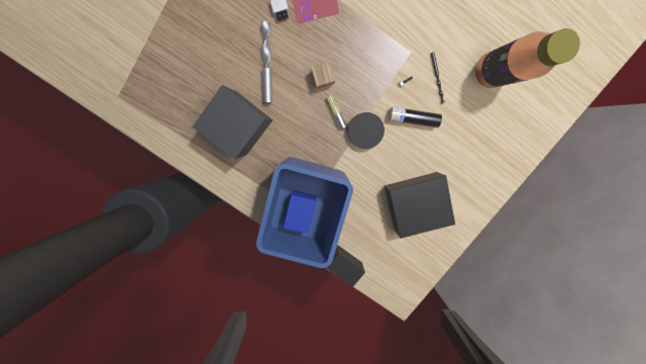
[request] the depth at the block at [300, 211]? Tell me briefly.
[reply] Depth: 37.4 cm.
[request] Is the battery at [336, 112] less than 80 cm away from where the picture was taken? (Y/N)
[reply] Y.
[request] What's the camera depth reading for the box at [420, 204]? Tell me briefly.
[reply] It's 37.5 cm away.
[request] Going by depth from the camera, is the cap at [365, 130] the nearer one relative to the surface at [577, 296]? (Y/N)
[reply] Y.
